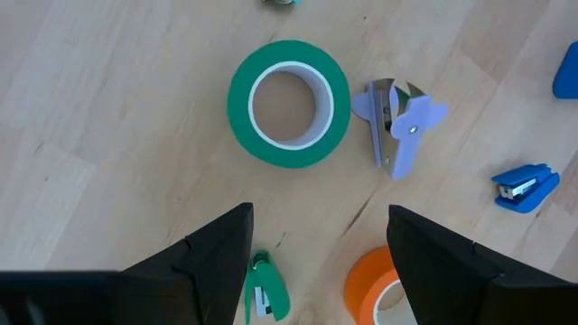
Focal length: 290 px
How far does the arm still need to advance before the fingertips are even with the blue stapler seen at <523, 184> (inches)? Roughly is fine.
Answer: The blue stapler seen at <523, 184>: 3 in.
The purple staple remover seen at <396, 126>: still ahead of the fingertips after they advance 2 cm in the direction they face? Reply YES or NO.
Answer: YES.
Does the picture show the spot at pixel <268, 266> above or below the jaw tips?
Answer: The spot at pixel <268, 266> appears below the jaw tips in the picture.
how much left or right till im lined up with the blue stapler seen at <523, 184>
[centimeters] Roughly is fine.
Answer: Close to 15 cm to the right.
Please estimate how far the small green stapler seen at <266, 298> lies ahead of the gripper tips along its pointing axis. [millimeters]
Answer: 37 mm ahead.
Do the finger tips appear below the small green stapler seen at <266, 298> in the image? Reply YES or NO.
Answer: NO.
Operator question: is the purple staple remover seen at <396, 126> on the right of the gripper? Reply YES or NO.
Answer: YES.
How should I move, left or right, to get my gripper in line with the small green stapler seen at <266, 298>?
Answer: Pretty sure it's left.
